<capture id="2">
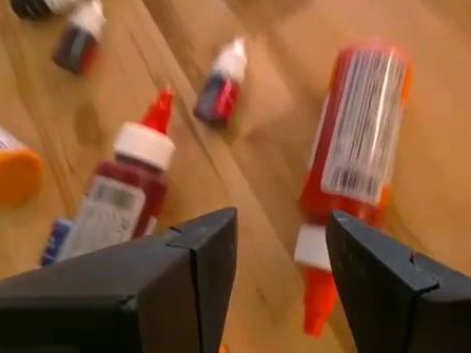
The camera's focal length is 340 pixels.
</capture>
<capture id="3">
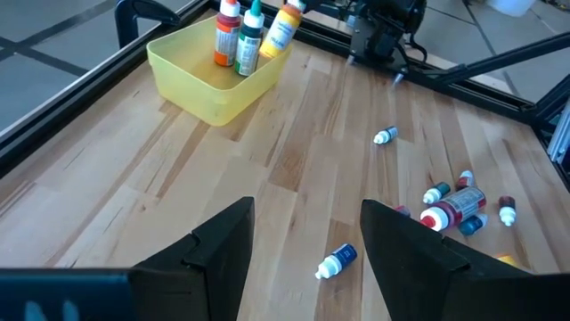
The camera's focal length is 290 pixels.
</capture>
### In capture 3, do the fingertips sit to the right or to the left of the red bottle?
Left

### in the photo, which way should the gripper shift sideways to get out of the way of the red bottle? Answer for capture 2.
Right

